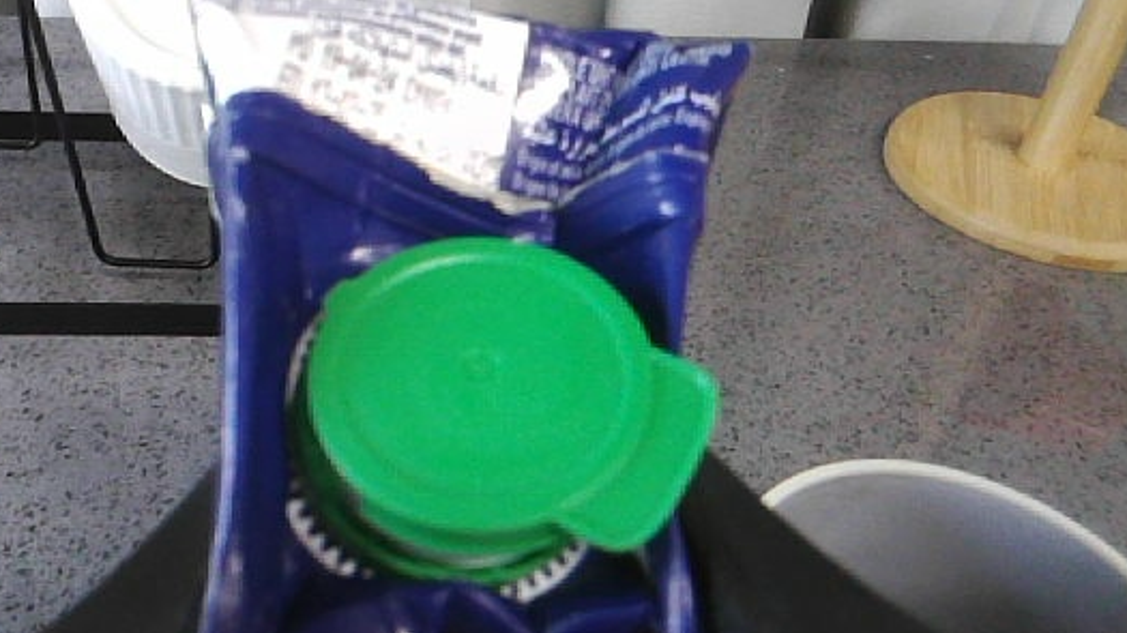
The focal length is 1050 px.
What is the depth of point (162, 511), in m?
0.313
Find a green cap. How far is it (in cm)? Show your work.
Pixel: (499, 419)
Opposite edges: (306, 381), (707, 439)
Apparent span = √((707 - 306)² + (439 - 381)²) = 405 px
Real span ≈ 3.2 cm
Depth = focal length × real span / apparent span = 1050 × 3.2 / 405 = 8.3 cm
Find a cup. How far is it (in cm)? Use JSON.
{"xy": [1010, 580], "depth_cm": 20.6}
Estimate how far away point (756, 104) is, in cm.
53.9
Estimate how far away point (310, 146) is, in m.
0.090
